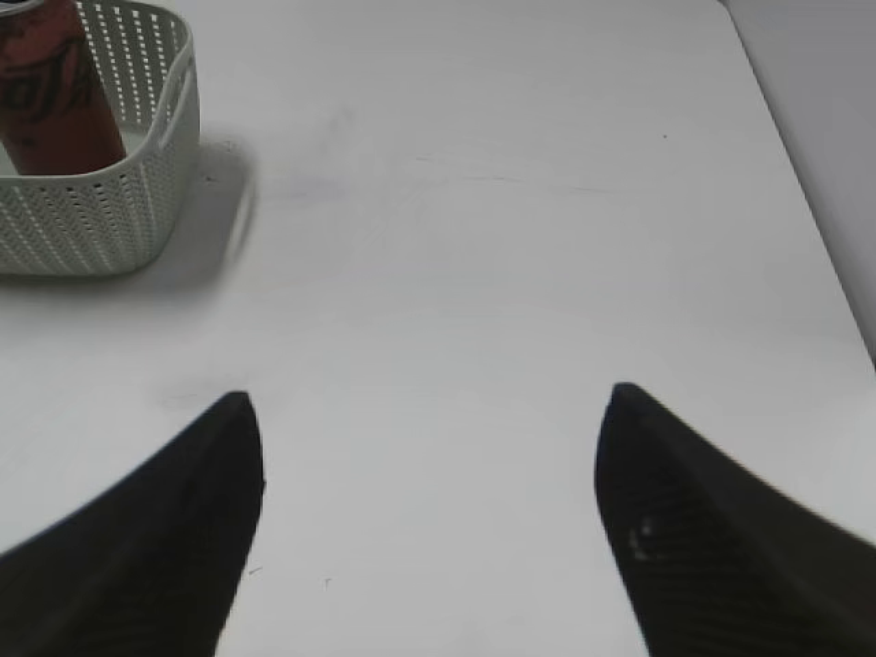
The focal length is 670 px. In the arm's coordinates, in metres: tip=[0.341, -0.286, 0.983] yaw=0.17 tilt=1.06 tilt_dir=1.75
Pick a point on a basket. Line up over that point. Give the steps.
Basket: pixel (123, 207)
Going straight down, the gripper lands at: (437, 642)
Error right in the image ≈ -0.149 m
Error up in the image ≈ 0.185 m
Image right, in the arm's axes = (cos(yaw), sin(yaw)) = (cos(0.17), sin(0.17)) = (0.986, 0.169)
Image up, in the arm's axes = (-sin(yaw), cos(yaw)) = (-0.169, 0.986)
Move = error right · image right + error up · image up = -0.149 · (0.986, 0.169) + 0.185 · (-0.169, 0.986) = (-0.178, 0.157) m
New position = tip + move = (0.341, -0.286) + (-0.178, 0.157) = (0.163, -0.129) m
Length of the move = √((-0.178)² + 0.157²) = 0.237 m
Lined up to begin with (within 0.02 m)? 0.237 ≥ 0.02, so no
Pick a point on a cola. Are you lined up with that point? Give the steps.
Cola: pixel (55, 96)
Going straight down, the gripper lands at: (437, 642)
Error right in the image ≈ -0.176 m
Error up in the image ≈ 0.221 m
Image right, in the arm's axes = (cos(yaw), sin(yaw)) = (cos(0.17), sin(0.17)) = (0.986, 0.169)
Image up, in the arm's axes = (-sin(yaw), cos(yaw)) = (-0.169, 0.986)
Move = error right · image right + error up · image up = -0.176 · (0.986, 0.169) + 0.221 · (-0.169, 0.986) = (-0.211, 0.188) m
New position = tip + move = (0.341, -0.286) + (-0.211, 0.188) = (0.130, -0.098) m
Length of the move = √((-0.211)² + 0.188²) = 0.283 m
Lined up (within 0.02 m)? 0.283 ≥ 0.02, so no
